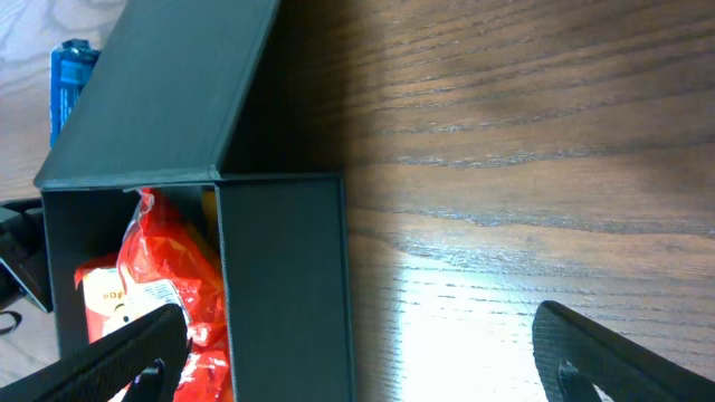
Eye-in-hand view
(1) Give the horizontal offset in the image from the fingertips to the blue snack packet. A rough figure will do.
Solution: Left by 243 millimetres
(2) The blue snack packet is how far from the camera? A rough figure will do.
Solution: 308 millimetres
